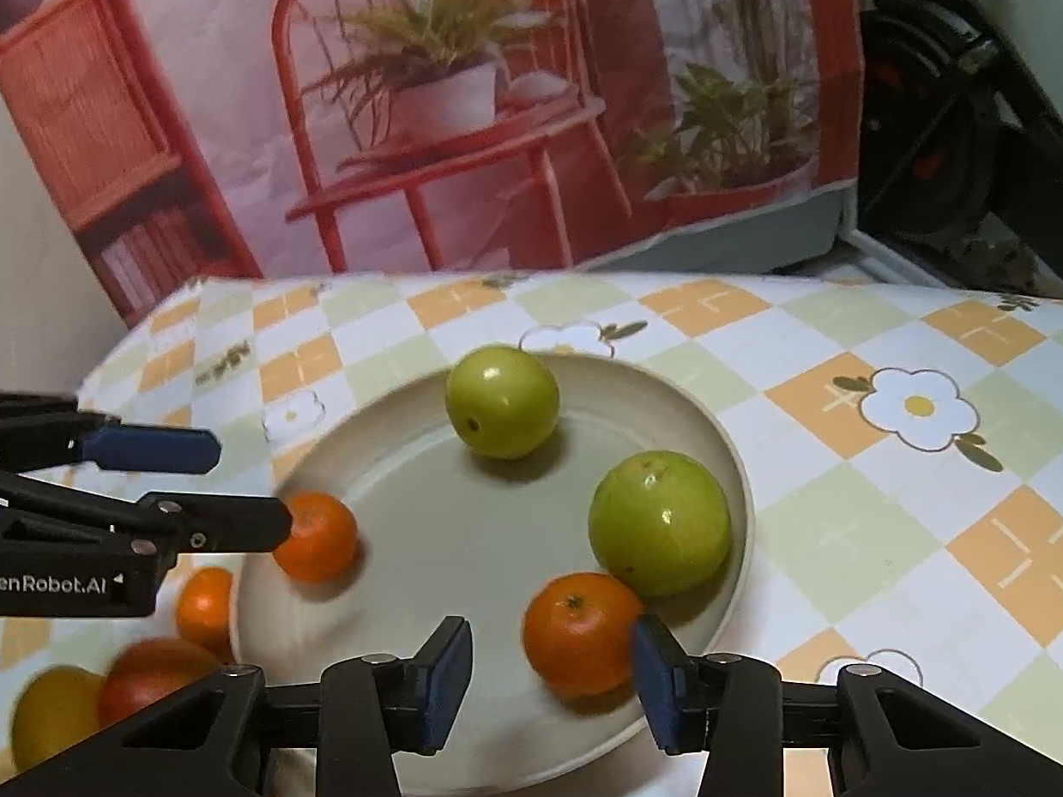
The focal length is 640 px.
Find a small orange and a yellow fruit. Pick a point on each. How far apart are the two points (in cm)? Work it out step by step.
Small orange: pixel (577, 624), depth ≈ 18.0 cm
Yellow fruit: pixel (57, 706), depth ≈ 17.7 cm
Offset in the image plane ≈ 19.8 cm
Depth offset = 18.0 - 17.7 = 0.3 cm
Straight-line distance = sqrt(offset in the image plane^2 + depth offset^2) = sqrt(19.8^2 + 0.3^2) = 19.8 cm
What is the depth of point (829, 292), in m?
0.32
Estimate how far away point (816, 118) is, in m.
0.91
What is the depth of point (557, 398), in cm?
25.8
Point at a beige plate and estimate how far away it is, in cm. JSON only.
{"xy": [468, 536], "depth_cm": 25.3}
